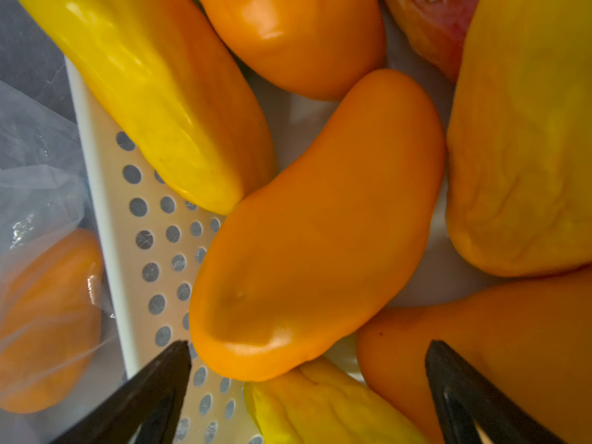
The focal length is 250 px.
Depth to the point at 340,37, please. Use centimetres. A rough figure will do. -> Approx. 9 cm
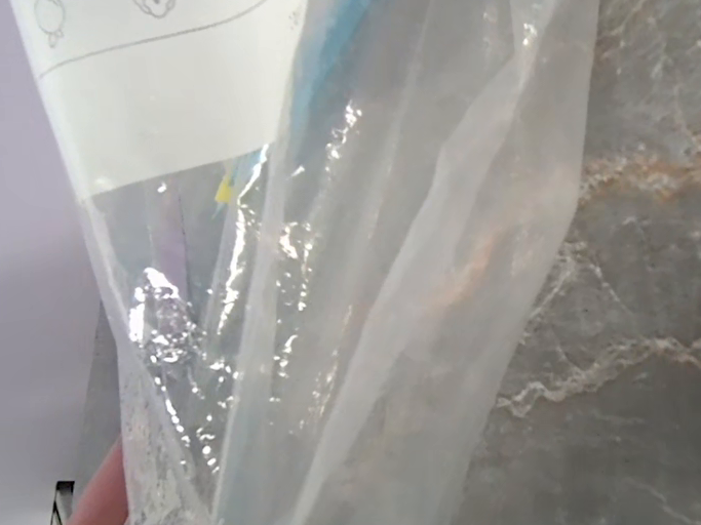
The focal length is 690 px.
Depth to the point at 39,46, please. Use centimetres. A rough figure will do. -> Approx. 20 cm
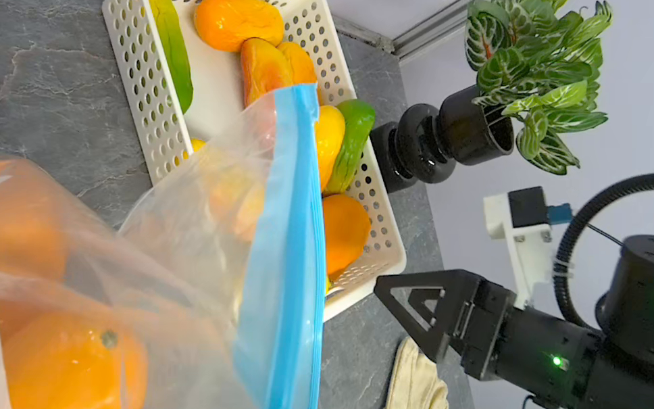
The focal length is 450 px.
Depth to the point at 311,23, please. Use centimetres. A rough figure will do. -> Approx. 54 cm
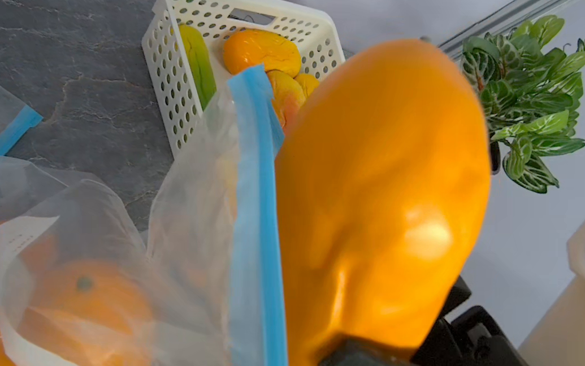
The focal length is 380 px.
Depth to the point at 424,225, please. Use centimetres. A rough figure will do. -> Approx. 10 cm
